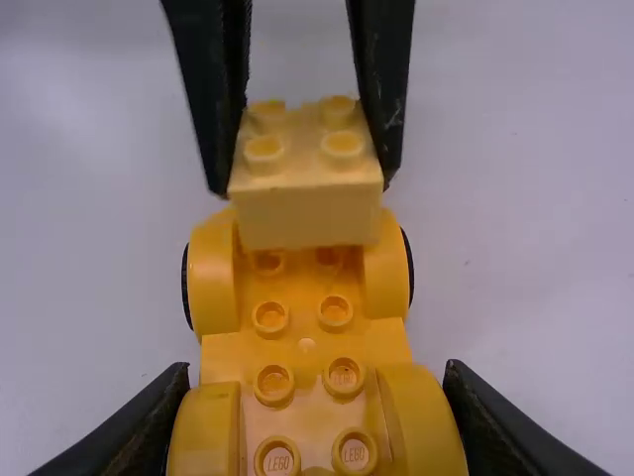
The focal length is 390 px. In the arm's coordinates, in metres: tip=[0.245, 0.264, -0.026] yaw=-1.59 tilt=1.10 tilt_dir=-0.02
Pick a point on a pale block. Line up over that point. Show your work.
Pale block: pixel (309, 203)
Going straight down, the gripper lands at: (321, 385)
Error right in the image ≈ -0.003 m
Error up in the image ≈ 0.028 m
Image right, in the arm's axes = (cos(yaw), sin(yaw)) = (cos(-1.59), sin(-1.59)) = (-0.019, -1.000)
Image up, in the arm's axes = (-sin(yaw), cos(yaw)) = (1.000, -0.019)
Move = error right × image right + error up × image up = -0.003 × (-0.019, -1.000) + 0.028 × (1.000, -0.019) = (0.028, 0.002) m
Goal = tip + move = (0.245, 0.264) + (0.028, 0.002) = (0.273, 0.266) m
Distance to move = √(0.028² + 0.002²) = 0.028 m
Lined up to begin with (within 0.02 m)? 0.028 ≥ 0.02, so no
